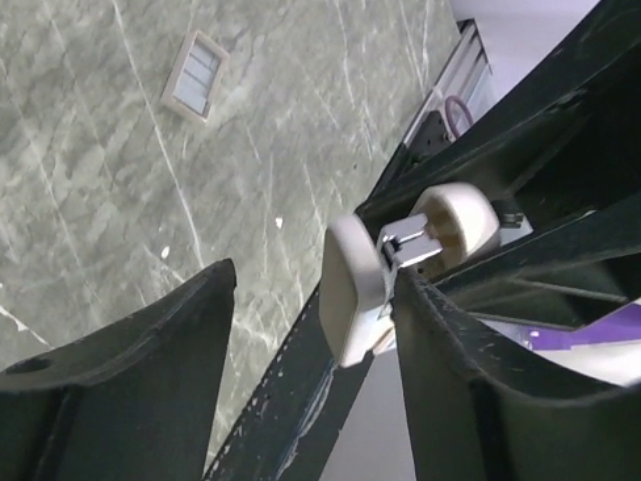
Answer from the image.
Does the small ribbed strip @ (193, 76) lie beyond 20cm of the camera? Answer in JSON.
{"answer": true}
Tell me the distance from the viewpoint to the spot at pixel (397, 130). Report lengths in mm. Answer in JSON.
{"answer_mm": 554}
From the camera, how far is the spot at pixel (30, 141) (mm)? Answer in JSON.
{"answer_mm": 269}
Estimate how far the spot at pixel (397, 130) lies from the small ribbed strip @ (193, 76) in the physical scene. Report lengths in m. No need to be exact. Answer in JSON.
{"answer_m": 0.27}
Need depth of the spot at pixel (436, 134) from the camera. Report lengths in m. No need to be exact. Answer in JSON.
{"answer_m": 0.60}
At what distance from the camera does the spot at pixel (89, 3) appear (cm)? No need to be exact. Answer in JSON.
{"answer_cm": 29}
